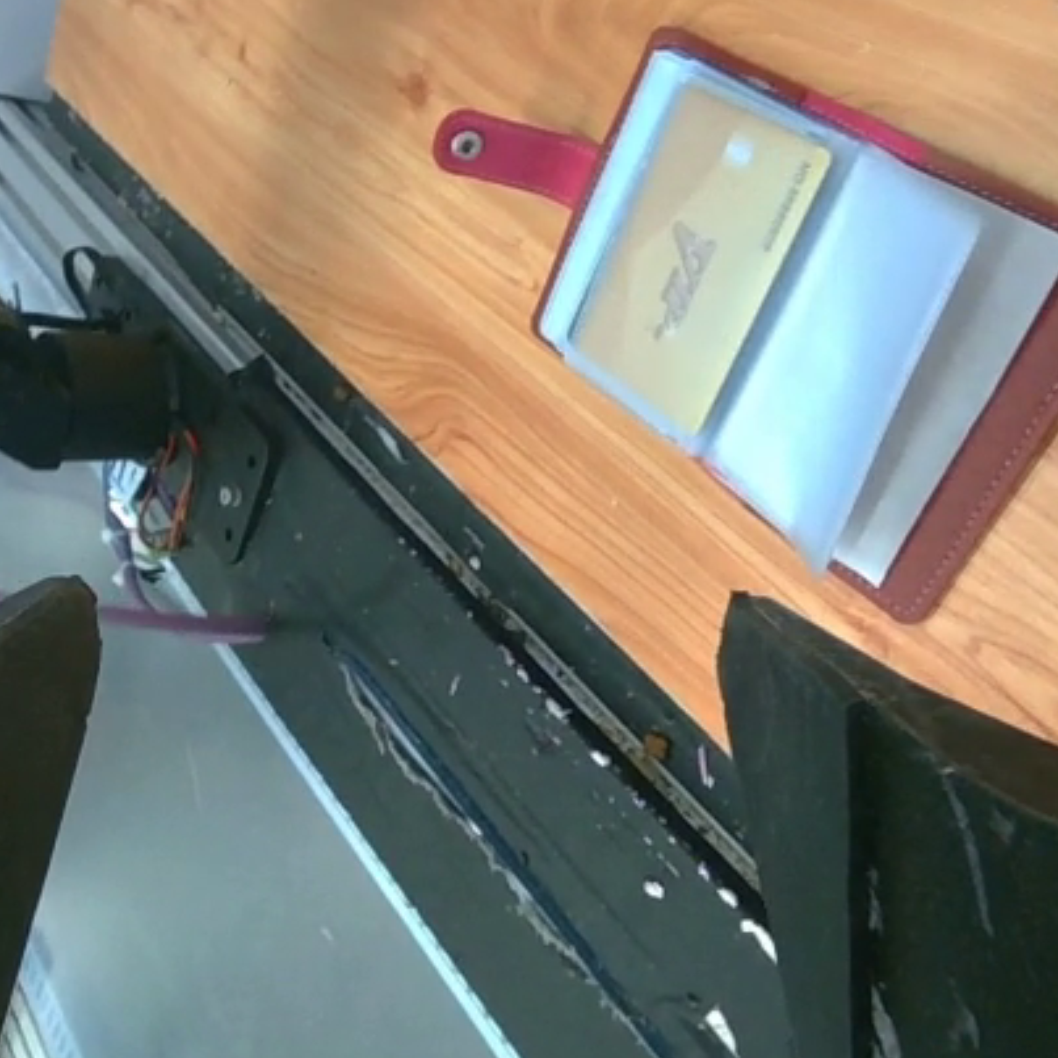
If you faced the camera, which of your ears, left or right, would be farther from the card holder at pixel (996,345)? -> right
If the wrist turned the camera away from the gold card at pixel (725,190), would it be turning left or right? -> left
